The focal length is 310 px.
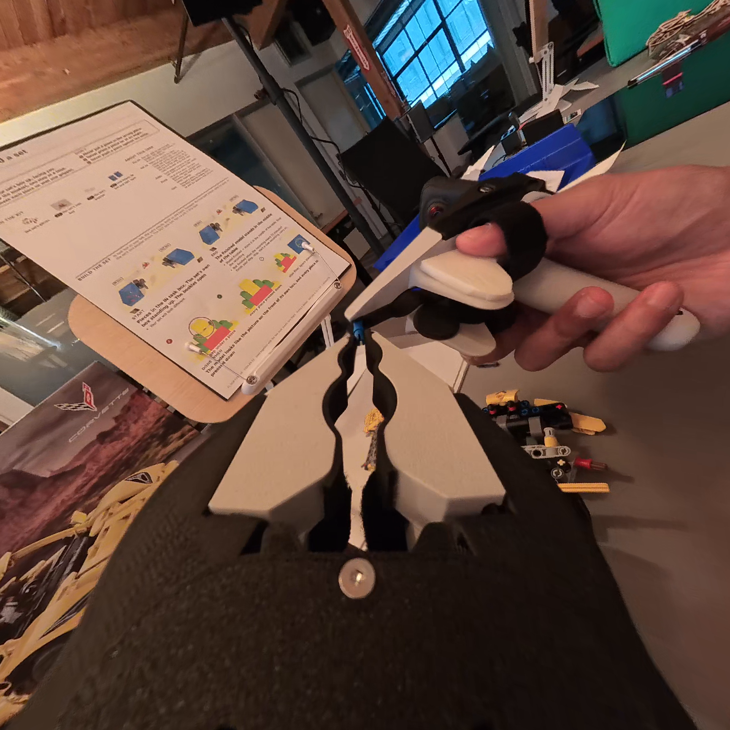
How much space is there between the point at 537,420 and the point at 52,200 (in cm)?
61.2

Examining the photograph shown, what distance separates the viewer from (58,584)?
0.284 m

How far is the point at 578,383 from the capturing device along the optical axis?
256mm

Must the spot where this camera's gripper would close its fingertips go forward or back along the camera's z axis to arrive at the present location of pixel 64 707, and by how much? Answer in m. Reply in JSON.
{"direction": "back", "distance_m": 0.113}

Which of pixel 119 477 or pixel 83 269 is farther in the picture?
pixel 83 269

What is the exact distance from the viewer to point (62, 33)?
109.55 inches

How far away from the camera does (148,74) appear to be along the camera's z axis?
3.258m

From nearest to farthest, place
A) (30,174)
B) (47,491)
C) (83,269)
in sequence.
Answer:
(47,491) < (83,269) < (30,174)

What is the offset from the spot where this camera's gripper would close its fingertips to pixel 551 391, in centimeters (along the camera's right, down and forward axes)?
(16.2, 3.8, 11.3)

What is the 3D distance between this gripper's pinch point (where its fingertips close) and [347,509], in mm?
216

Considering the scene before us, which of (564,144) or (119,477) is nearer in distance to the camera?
(119,477)

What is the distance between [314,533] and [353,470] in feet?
0.309

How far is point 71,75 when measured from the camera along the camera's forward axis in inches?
111.47

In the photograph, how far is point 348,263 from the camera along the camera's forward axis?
501 mm

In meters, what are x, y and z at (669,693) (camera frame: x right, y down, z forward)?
(0.042, 0.045, 0.042)

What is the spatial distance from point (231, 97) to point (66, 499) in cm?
507.8

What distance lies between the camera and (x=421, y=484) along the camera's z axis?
2.69 inches

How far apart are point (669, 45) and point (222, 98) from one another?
4.617 meters

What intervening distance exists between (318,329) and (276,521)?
276.5 cm

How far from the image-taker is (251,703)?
3.8cm

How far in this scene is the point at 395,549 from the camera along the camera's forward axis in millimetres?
247

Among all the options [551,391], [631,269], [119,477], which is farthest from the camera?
[119,477]

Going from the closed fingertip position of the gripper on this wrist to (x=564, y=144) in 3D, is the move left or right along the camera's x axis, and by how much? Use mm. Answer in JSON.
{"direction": "right", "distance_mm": 293}

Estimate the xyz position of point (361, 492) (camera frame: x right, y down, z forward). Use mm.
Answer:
(-3, 132, 317)

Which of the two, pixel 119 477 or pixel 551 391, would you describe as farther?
pixel 119 477

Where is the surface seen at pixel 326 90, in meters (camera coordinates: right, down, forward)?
(-0.588, -4.219, 4.710)

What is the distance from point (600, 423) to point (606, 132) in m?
0.705
